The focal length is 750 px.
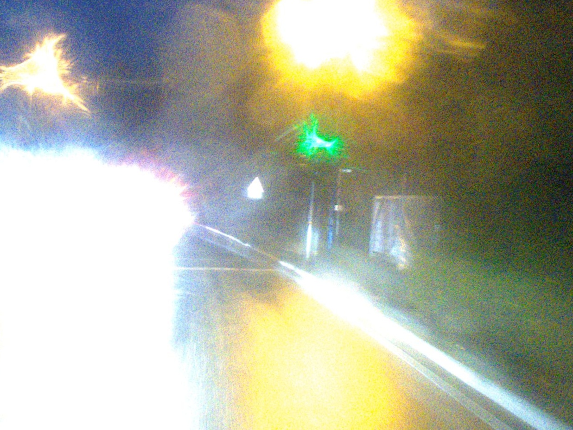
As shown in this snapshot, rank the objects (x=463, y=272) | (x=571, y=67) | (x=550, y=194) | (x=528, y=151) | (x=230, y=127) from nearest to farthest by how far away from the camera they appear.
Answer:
(x=571, y=67), (x=550, y=194), (x=528, y=151), (x=463, y=272), (x=230, y=127)

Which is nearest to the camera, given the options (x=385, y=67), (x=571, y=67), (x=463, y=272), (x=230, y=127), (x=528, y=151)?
(x=571, y=67)

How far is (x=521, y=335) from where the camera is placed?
929 centimetres

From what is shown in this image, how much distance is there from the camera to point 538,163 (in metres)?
8.81

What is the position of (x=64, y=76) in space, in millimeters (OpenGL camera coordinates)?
(-7630, 4539, -25454)

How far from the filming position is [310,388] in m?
6.58

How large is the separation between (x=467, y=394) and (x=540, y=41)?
423cm

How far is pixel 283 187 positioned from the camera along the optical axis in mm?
40940

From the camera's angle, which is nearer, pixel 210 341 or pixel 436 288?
pixel 210 341

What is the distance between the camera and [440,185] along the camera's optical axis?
12416mm

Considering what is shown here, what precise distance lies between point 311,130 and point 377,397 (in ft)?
115

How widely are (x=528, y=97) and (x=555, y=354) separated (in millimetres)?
2833

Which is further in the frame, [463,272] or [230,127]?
[230,127]

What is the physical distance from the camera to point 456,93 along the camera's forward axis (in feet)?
42.2

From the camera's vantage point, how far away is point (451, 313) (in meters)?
10.3

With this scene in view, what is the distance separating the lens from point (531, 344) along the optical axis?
890cm

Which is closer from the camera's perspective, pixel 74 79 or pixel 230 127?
pixel 74 79

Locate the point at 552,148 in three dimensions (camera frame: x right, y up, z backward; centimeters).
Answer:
(255, 61, -729)

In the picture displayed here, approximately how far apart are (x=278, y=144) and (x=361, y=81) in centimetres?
584

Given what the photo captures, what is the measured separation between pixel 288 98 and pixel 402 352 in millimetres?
33427

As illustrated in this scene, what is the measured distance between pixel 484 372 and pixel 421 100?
24387mm

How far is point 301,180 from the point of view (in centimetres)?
4098

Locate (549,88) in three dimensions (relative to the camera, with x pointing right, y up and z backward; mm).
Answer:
(2444, 1116, -7060)
